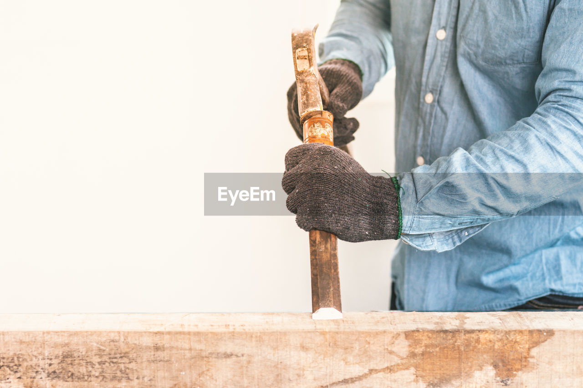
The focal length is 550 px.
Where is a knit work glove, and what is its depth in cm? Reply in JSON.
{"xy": [340, 195], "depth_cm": 60.7}
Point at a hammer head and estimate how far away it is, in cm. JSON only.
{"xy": [308, 73], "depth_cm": 68.4}
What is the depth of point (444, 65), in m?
0.777
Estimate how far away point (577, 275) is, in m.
0.729
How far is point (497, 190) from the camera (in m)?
0.614
